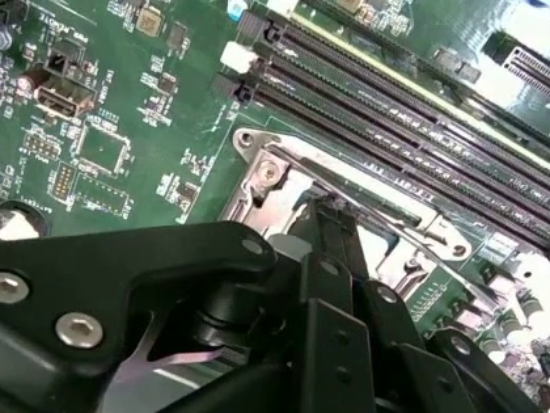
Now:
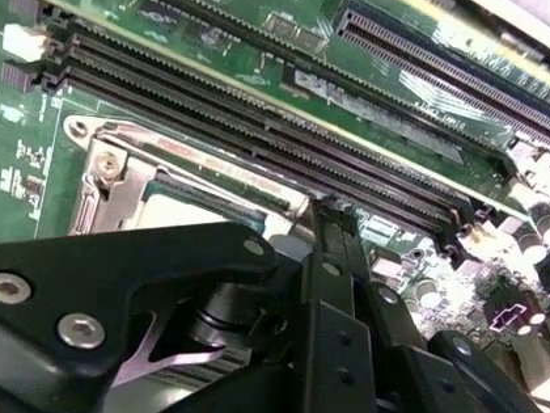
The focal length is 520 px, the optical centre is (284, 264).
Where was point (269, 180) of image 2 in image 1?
[406, 196]
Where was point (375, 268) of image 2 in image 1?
[490, 284]
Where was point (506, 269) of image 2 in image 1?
out of view
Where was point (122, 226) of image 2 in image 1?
[267, 232]
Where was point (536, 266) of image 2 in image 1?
out of view
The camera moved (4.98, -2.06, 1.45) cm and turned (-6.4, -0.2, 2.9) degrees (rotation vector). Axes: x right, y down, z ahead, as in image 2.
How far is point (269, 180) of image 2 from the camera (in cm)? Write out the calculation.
Match in image 1: (406, 196)
Lens distortion: small
Without the rotation = (406, 196) rotated by (6.4, 0.2, -2.9) degrees = (405, 129)
Disparity in x = 405 - 269 = 136 px
Pixels from centre = 405 - 284 = 121 px
Depth = (focal length * move right - pixels from centre * move ahead) / disparity = (520 * 4.98 - 121 * 1.45) / 136 = (2589.6 - 175.45) / 136 = 2414.15 / 136 = 17.8 cm
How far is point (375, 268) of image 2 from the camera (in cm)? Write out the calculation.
Match in image 1: (490, 284)
Lens distortion: small
Without the rotation = (490, 284) rotated by (6.4, 0.2, -2.9) degrees = (492, 215)
Disparity in x = 492 - 375 = 117 px
Pixels from centre = 492 - 284 = 208 px
Depth = (focal length * move right - pixels from centre * move ahead) / disparity = (520 * 4.98 - 208 * 1.45) / 117 = (2589.6 - 301.6) / 117 = 2288 / 117 = 19.6 cm
